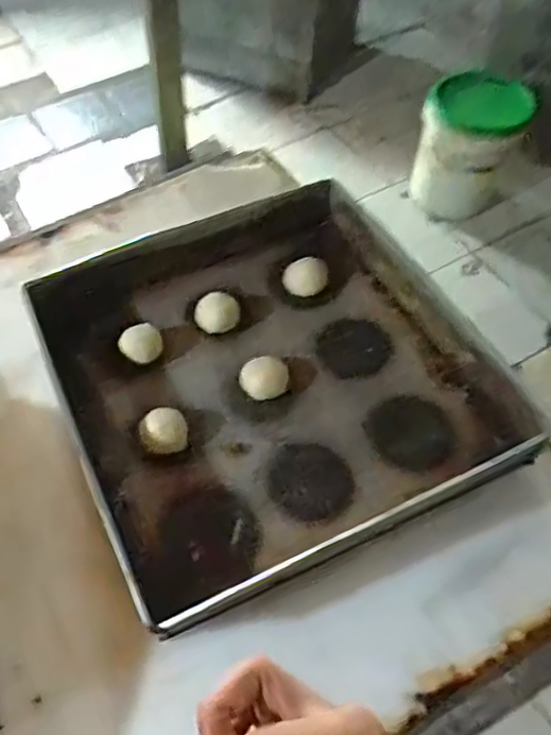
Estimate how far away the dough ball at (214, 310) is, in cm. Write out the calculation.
Opposite edges: (193, 313), (241, 312)
True size ≈ 5.7 cm
Apparent size = sqrt((241 - 193)^2 + (313 - 312)^2) = 48 px
Focal length ≈ 630 px
Depth = focal length * true size / apparent size = 630 * 5.7 / 48 = 74.8 cm
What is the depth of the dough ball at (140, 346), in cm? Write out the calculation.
Opposite edges: (117, 343), (163, 343)
True size ≈ 5.4 cm
Apparent size = 163 - 117 = 46 px
Depth = focal length * true size / apparent size = 630 * 5.4 / 46 = 74.0 cm
